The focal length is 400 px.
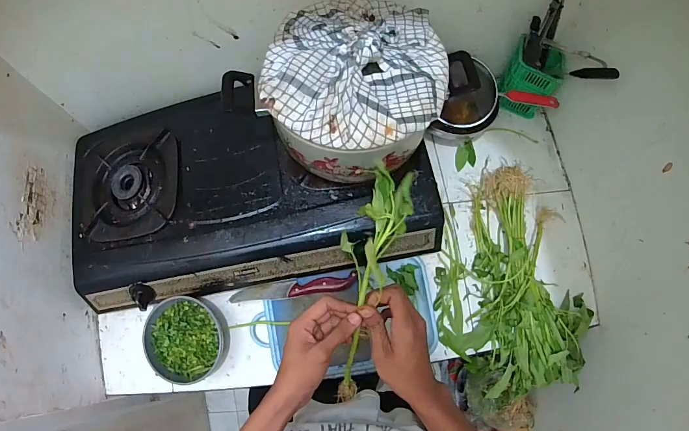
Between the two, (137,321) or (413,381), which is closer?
(413,381)

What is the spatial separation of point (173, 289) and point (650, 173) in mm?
886

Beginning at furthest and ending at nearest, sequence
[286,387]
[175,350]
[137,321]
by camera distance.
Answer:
[137,321], [175,350], [286,387]

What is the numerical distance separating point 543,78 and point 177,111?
74.9 cm

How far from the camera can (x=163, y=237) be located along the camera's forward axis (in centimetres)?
66.3

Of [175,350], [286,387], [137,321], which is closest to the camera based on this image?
[286,387]

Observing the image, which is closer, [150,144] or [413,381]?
[413,381]

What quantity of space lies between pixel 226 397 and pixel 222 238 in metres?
1.096

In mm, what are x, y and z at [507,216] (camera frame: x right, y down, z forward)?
(325, -5, 755)

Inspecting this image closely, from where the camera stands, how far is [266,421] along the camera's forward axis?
398 mm

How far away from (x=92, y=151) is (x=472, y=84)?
0.740 meters

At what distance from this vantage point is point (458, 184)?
80.8 cm

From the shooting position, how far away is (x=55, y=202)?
0.659 meters

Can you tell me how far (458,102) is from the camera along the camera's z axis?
82.5 cm

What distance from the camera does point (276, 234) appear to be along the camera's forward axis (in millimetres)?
657

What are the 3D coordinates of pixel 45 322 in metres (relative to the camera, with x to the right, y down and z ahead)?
(-0.549, 0.178, 0.563)

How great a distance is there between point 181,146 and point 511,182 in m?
0.651

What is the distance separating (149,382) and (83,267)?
0.264 m

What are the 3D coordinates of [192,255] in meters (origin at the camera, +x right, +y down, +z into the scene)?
(-0.263, 0.065, 0.656)

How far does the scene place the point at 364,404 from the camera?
512mm

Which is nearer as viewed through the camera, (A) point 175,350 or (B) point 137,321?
(A) point 175,350

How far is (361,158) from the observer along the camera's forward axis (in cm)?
54.2

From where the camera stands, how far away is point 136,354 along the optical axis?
70.3 centimetres
